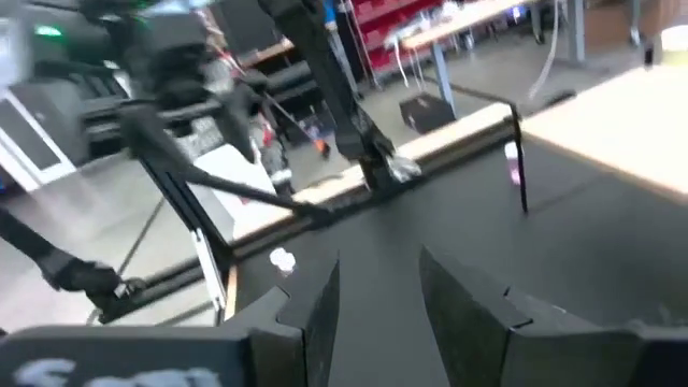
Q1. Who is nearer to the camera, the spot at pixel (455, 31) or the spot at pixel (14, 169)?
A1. The spot at pixel (455, 31) is nearer.

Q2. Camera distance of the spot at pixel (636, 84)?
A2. The depth is 0.44 metres.

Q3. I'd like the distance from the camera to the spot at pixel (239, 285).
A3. Looks like 0.64 metres.

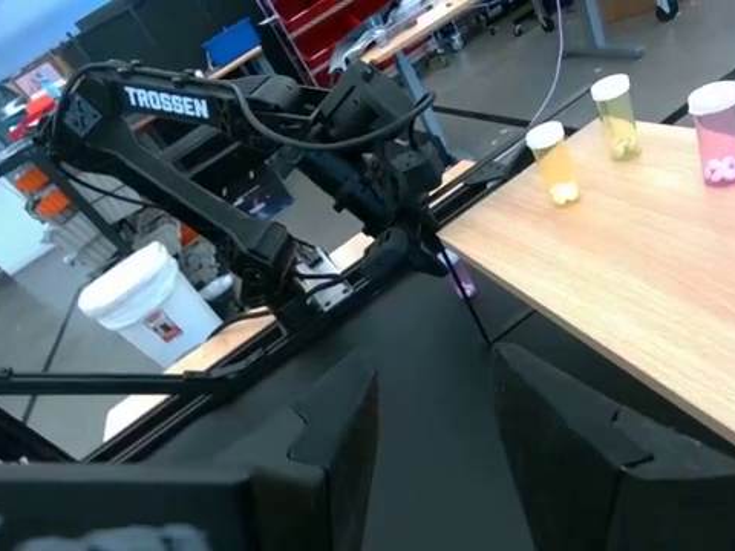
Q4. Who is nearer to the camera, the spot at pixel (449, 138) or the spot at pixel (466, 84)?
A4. The spot at pixel (449, 138) is nearer.

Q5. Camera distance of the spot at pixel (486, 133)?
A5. The depth is 2.93 metres.

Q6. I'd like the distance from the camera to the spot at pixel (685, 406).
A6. Looks like 0.22 metres.

